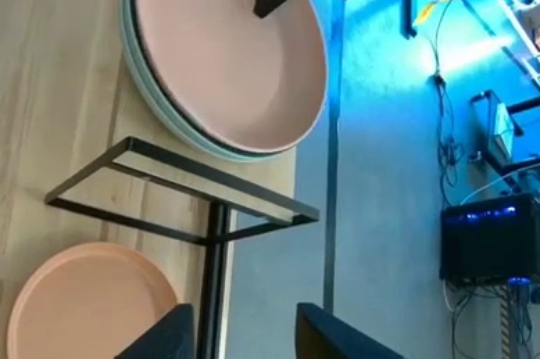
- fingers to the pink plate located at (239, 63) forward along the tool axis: 0.320 m
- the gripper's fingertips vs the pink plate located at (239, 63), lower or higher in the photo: lower
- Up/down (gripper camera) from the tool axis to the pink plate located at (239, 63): up
